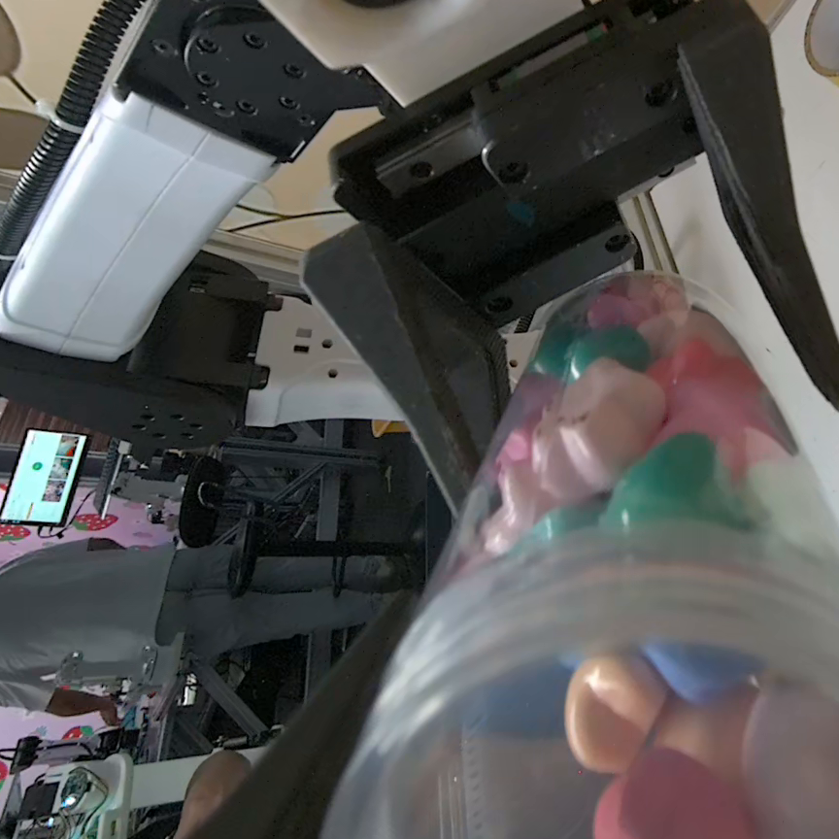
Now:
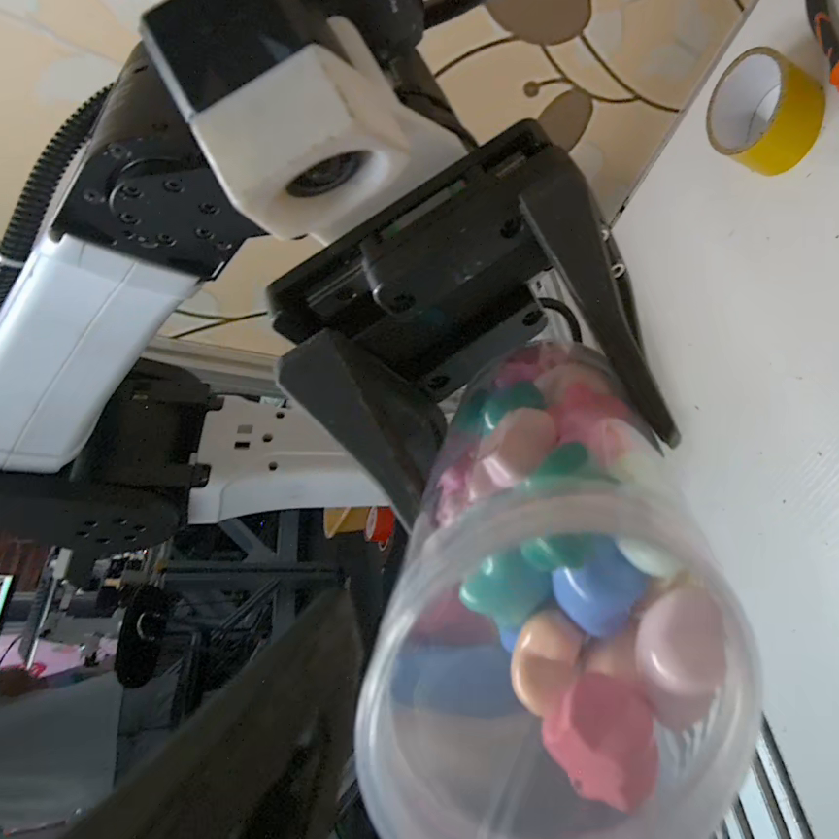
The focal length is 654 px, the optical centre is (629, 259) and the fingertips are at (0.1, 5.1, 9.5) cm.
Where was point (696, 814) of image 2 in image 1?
out of view
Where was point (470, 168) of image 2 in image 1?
[614, 10]
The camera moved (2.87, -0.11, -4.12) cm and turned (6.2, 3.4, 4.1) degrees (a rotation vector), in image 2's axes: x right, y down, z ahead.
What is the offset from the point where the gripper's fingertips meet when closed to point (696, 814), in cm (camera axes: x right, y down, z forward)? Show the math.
In image 1: out of view, so can't triangulate
Estimated depth: about 10.3 cm
Right of the camera: about 1.0 cm
Down from the camera: about 8.2 cm
Offset = (right, down, depth) - fingertips = (1.0, 8.2, 10.3) - (0.1, 5.1, 9.5) = (0.9, 3.1, 0.8) cm
Between the fingers? no
